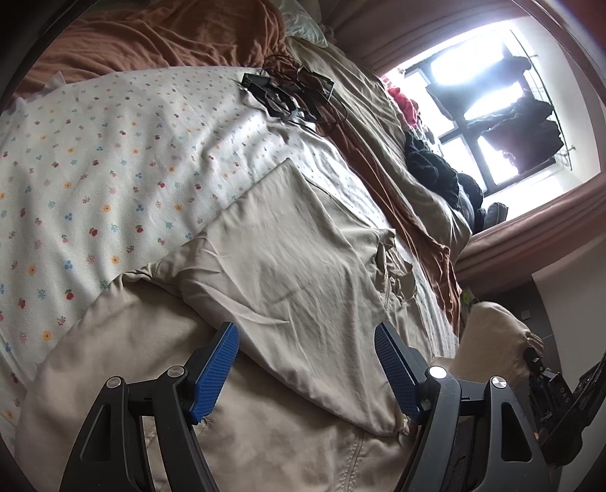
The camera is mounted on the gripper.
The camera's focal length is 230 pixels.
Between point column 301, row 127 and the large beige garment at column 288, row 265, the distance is 35 cm.
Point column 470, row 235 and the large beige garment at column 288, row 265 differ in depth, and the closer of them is the large beige garment at column 288, row 265.
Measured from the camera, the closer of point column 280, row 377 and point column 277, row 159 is point column 280, row 377.
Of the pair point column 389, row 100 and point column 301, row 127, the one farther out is point column 389, row 100.
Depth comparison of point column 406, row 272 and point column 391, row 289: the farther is point column 406, row 272.
